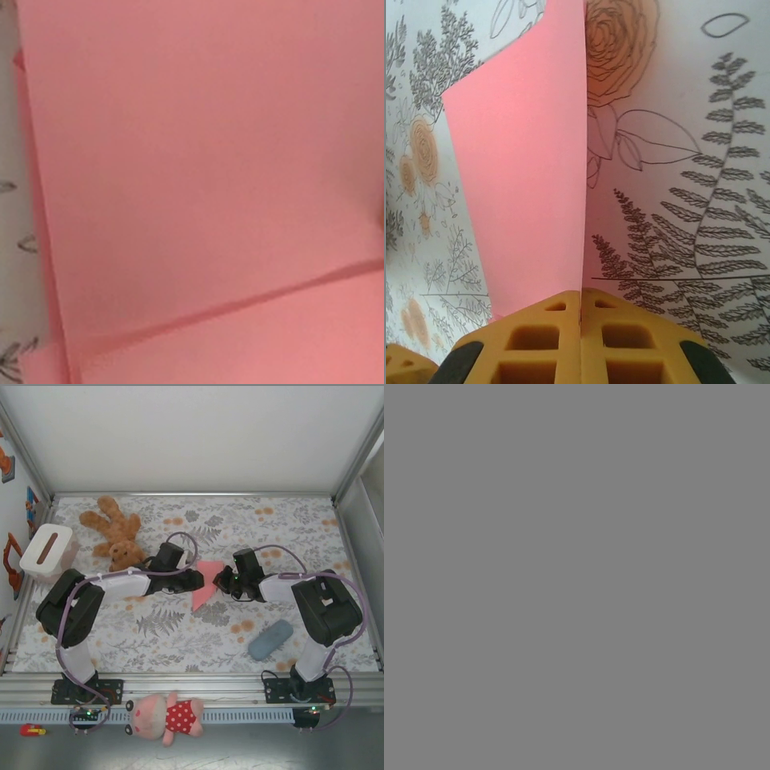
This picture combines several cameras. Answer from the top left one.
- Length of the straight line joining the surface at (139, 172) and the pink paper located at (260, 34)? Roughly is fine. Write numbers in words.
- three centimetres
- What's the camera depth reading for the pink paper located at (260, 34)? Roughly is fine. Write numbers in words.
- fourteen centimetres
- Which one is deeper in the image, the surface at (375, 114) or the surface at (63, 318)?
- the surface at (375, 114)
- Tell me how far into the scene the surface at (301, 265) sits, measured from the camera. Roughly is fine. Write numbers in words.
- fourteen centimetres
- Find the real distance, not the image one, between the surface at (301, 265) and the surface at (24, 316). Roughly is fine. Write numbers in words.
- five centimetres
